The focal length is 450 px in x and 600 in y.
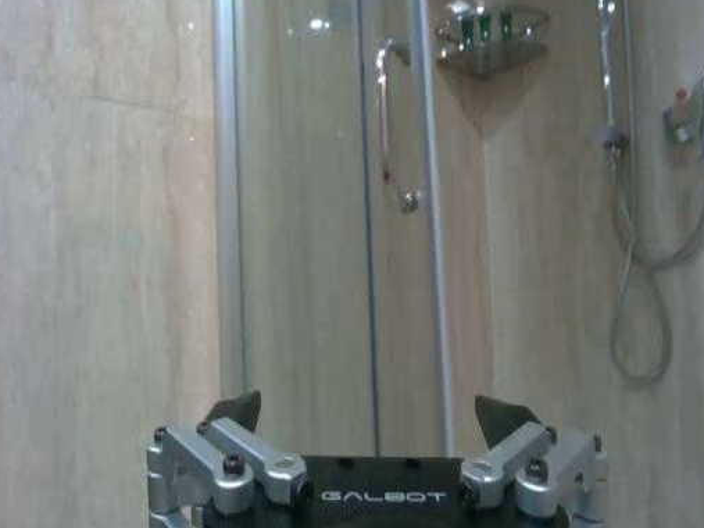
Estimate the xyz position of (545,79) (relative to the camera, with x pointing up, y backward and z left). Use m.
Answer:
(0.376, -1.232, -0.525)

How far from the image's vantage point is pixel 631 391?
105.2 cm

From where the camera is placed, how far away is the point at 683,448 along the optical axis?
97.9cm

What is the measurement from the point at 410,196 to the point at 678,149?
2.654 feet

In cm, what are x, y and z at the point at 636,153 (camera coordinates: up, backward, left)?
(19.4, -106.2, -66.5)

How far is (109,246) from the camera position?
0.726m

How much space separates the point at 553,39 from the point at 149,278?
43.33 inches

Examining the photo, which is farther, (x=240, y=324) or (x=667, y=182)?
(x=667, y=182)

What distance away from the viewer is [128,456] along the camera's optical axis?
72.8cm

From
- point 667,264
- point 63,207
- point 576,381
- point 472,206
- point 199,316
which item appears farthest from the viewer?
point 472,206

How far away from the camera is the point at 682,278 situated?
0.990 m

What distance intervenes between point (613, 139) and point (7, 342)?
1206mm

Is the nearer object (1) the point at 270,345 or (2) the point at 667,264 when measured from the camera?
(1) the point at 270,345

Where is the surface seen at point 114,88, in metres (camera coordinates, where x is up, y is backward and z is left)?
(0.219, -0.742, 0.393)

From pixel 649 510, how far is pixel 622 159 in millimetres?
602

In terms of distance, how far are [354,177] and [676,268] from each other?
0.830m

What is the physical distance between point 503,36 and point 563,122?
0.811ft

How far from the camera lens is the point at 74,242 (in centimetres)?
69.6

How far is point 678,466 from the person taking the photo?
0.984 meters

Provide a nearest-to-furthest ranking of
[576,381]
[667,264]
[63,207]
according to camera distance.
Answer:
[63,207] < [667,264] < [576,381]

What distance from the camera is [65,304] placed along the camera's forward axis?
2.249 feet

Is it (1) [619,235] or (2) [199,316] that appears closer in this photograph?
(2) [199,316]

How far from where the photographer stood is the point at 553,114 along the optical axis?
1.213 metres
